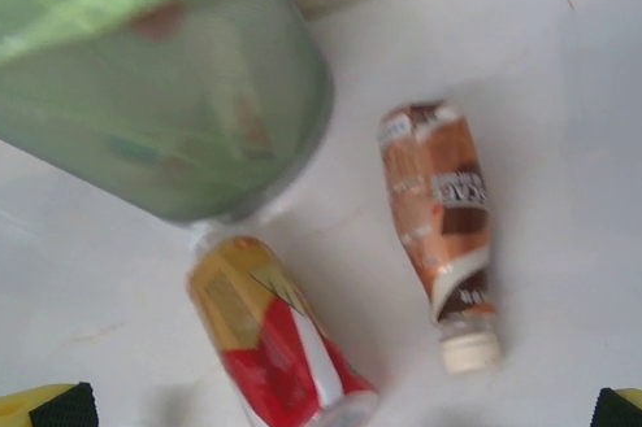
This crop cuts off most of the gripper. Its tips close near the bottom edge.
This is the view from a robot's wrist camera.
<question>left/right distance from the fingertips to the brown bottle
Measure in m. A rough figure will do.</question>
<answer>0.06 meters right</answer>
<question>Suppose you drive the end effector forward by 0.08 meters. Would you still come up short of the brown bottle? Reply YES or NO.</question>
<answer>YES</answer>
